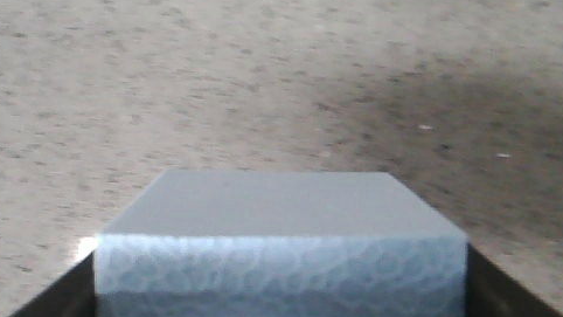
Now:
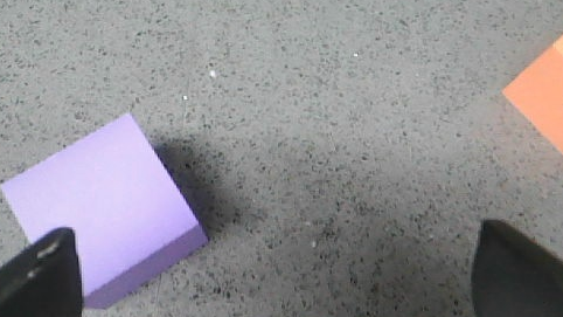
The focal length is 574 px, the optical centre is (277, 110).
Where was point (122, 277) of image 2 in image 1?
out of view
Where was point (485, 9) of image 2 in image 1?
out of view
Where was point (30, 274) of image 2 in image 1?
on the gripper
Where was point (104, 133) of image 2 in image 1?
out of view
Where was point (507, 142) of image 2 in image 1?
out of view
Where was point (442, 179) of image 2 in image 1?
out of view
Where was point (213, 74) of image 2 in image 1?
out of view
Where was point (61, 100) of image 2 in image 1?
out of view
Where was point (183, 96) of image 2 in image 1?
out of view
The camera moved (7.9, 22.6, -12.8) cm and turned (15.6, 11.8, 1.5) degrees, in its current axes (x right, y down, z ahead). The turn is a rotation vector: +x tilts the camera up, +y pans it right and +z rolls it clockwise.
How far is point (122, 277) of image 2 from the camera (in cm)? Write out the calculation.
Match in image 1: out of view, so can't triangulate
Estimated depth ≈ 24.1 cm
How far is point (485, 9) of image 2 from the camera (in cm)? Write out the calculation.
Match in image 1: out of view, so can't triangulate
Estimated depth ≈ 35.0 cm
